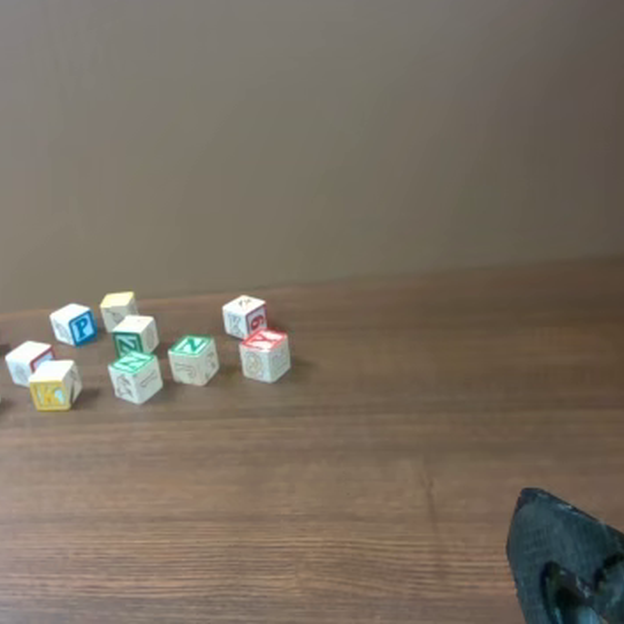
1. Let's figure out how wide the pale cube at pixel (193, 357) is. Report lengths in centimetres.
Roughly 4.0 cm
